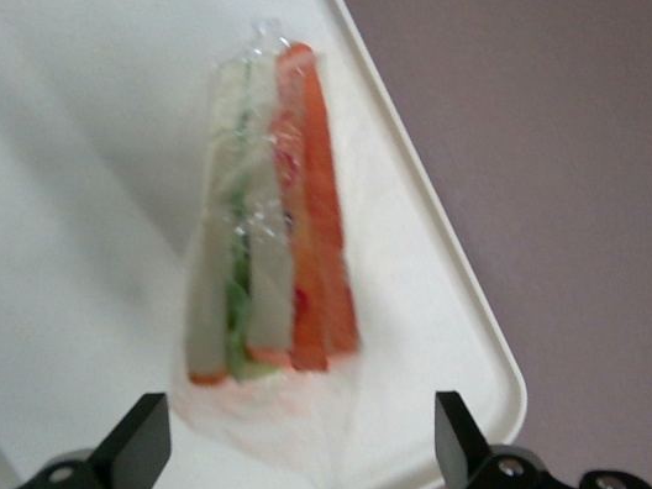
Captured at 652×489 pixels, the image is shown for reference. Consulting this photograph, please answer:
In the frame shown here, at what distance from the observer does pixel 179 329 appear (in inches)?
9.35

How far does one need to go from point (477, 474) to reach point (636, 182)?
0.209 m

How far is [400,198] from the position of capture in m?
0.234

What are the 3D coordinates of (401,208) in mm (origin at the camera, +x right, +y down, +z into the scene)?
(38, -18, 235)

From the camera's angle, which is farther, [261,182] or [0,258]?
[0,258]

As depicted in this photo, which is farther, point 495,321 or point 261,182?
point 495,321

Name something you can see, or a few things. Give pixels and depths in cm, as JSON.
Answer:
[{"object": "tray", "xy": [72, 124], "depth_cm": 22.0}, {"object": "sandwich", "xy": [267, 272], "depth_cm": 14.5}]

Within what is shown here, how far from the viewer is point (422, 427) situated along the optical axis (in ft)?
0.828

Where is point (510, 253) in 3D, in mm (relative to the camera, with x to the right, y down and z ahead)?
(95, 5, 242)

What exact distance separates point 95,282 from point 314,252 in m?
0.135

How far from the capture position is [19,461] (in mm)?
243

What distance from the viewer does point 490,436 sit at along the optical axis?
0.832 feet

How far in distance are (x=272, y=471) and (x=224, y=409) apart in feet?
0.140

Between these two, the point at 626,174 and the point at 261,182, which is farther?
the point at 626,174

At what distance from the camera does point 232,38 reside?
0.715 feet

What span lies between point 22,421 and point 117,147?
145 millimetres

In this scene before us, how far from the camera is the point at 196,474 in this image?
249mm

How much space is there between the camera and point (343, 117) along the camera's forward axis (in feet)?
0.742
